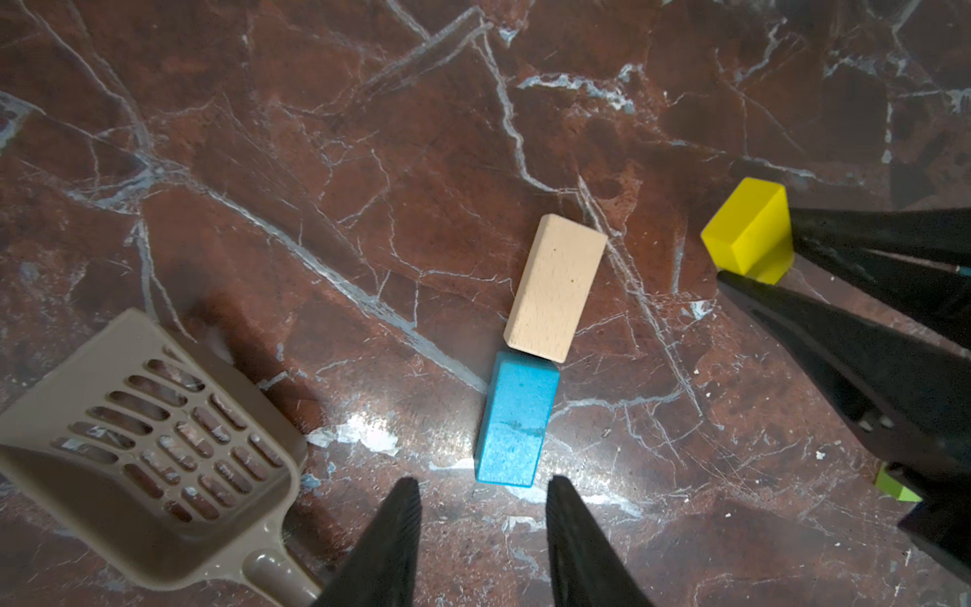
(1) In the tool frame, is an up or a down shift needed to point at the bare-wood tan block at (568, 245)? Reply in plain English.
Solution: In gripper coordinates, pointing straight at the bare-wood tan block at (568, 245) requires the gripper to move up.
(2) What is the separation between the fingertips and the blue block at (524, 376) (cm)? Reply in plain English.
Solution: The blue block at (524, 376) sits 7 cm from the gripper's fingertips.
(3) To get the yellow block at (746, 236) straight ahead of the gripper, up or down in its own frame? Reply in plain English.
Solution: In the gripper's frame, pointing straight at the yellow block at (746, 236) requires the gripper to move up.
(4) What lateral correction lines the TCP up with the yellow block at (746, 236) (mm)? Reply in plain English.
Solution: Relative to the jaws, the side-to-side position of the yellow block at (746, 236) is 92 mm right.
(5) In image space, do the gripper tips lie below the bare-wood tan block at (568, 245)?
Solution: Yes.
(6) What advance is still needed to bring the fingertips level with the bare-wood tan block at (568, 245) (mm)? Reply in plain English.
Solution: For the fingertips to be even with the bare-wood tan block at (568, 245), the arm must advance 84 mm.
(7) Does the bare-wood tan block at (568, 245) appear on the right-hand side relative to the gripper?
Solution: yes
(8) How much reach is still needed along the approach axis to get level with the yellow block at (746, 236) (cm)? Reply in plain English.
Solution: Projected onto the approach axis, the distance from the fingertips to the yellow block at (746, 236) comes to 5 cm.
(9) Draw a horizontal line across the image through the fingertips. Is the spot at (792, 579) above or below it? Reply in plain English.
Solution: In the image, the spot at (792, 579) is below the fingertips.
